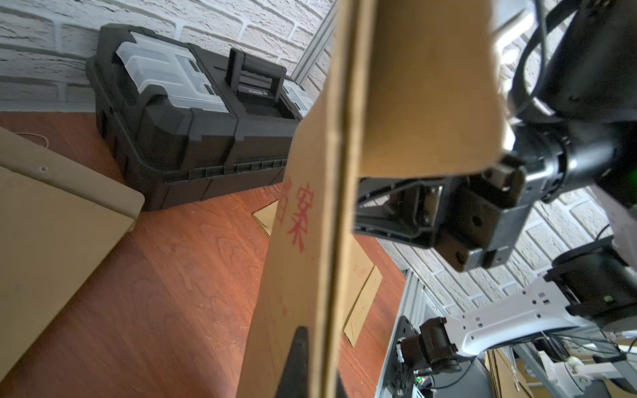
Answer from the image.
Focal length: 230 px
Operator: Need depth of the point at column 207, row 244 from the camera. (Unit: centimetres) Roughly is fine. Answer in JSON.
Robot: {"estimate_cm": 39}
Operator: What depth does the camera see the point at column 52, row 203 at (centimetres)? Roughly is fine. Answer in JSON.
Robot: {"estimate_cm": 29}
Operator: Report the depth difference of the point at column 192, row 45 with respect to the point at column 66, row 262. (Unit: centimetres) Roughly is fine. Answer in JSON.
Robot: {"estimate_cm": 11}
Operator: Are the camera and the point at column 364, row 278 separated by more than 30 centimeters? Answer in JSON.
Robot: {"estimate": true}
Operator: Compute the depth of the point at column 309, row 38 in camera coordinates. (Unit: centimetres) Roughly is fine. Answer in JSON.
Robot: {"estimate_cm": 71}
